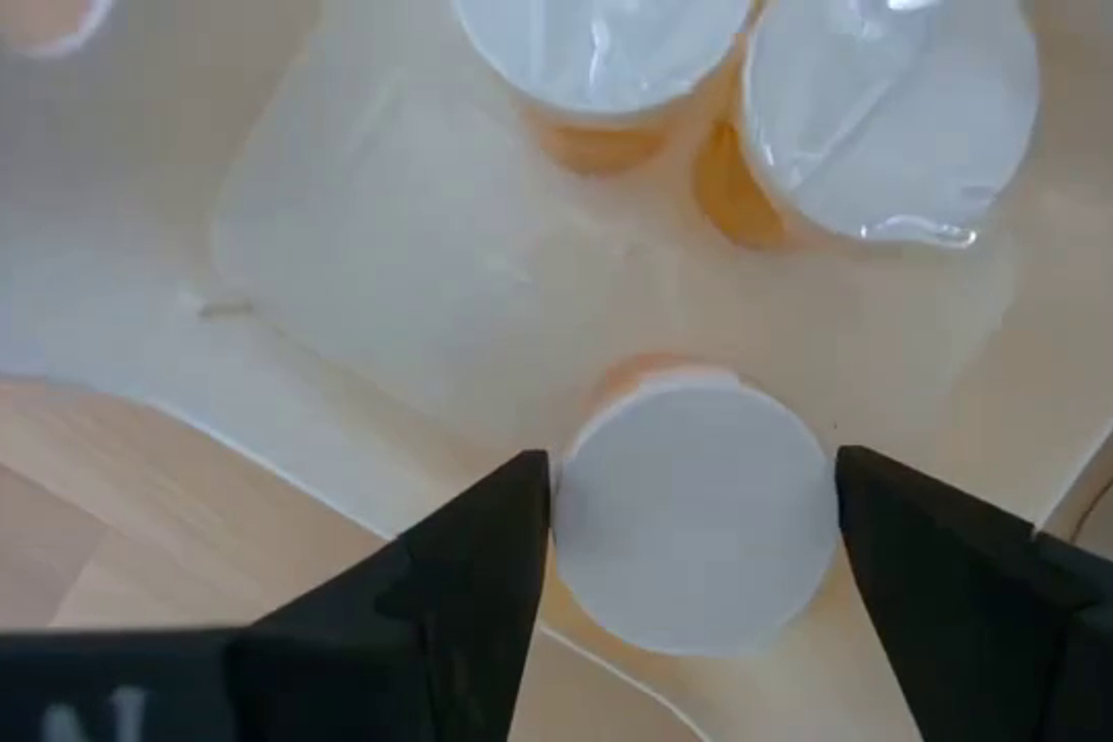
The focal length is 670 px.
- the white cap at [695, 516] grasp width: 45 mm.
